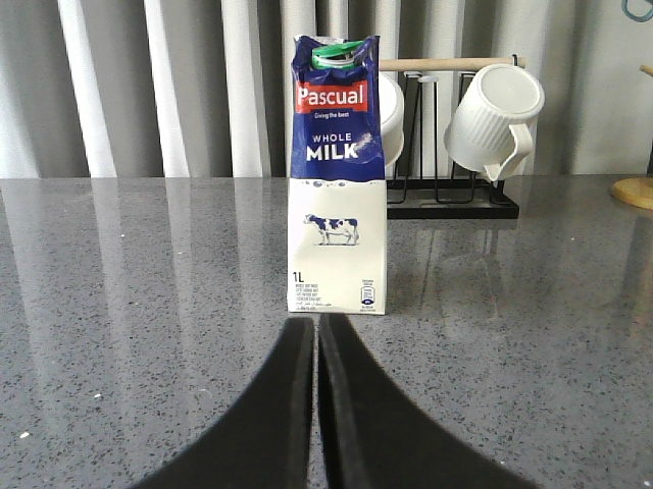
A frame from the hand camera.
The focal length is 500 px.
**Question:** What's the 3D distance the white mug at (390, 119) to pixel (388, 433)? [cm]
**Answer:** My estimate is 46.2 cm.

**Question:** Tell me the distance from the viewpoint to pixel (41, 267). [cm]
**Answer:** I'd say 48.4 cm.

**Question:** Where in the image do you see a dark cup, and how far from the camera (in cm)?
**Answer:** I can't see the dark cup here.

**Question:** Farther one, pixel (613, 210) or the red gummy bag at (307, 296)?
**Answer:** This image doesn't seem to have a red gummy bag in it.

